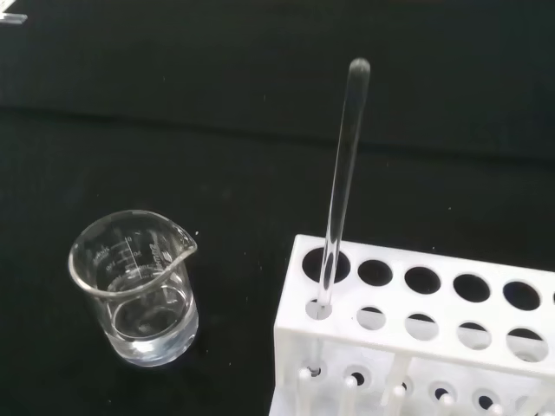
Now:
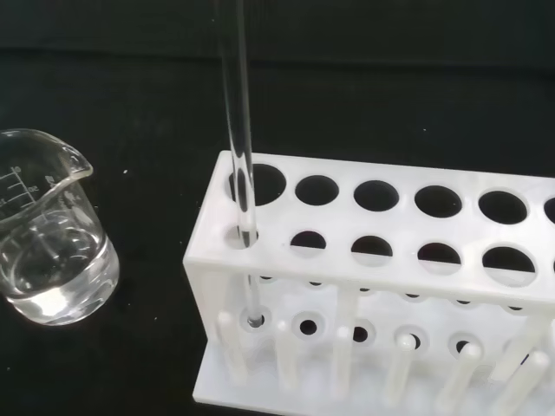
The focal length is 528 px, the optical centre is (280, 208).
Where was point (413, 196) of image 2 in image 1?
[452, 282]
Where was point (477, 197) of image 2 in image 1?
[502, 286]
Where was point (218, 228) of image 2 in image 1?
[300, 301]
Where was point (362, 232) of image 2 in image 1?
[413, 311]
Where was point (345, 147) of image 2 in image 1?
[383, 220]
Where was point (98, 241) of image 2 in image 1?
[187, 298]
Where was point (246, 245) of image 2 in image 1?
[322, 317]
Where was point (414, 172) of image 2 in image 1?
[452, 262]
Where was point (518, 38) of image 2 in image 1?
[530, 127]
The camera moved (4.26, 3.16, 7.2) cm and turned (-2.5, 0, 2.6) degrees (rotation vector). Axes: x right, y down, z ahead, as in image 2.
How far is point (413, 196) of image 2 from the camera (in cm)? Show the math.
In image 1: (452, 282)
Lens distortion: small
Without the rotation = (452, 282) rotated by (2.5, 0, -2.6) degrees = (454, 251)
Disparity in y = 251 − 196 = 55 px
Pixels from centre = 251 − 208 = 43 px
Depth = (focal length × move down − pixels from centre × move ahead) / disparity = (528 × 3.16 − 43 × 7.2) / 55 = (1668.48 − 309.6) / 55 = 1358.88 / 55 = 24.7 cm
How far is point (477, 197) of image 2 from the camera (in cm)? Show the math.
In image 1: (502, 286)
Lens distortion: small
Without the rotation = (502, 286) rotated by (2.5, 0, -2.6) degrees = (504, 253)
Disparity in y = 253 − 197 = 56 px
Pixels from centre = 253 − 208 = 45 px
Depth = (focal length × move down − pixels from centre × move ahead) / disparity = (528 × 3.16 − 45 × 7.2) / 56 = (1668.48 − 324) / 56 = 1344.48 / 56 = 24.0 cm
